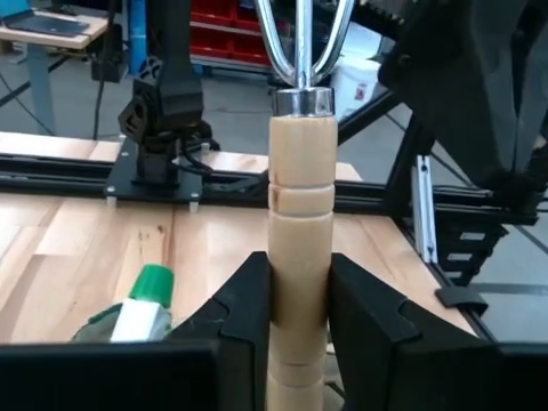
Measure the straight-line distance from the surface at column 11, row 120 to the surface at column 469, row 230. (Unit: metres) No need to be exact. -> 2.88 metres
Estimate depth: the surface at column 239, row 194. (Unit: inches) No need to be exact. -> 21 inches
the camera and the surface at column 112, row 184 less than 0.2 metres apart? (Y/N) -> N
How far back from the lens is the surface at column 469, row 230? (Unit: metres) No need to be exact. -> 0.63 metres
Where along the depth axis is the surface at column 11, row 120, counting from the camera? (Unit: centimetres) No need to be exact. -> 247 centimetres
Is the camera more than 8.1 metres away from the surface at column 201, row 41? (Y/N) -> N
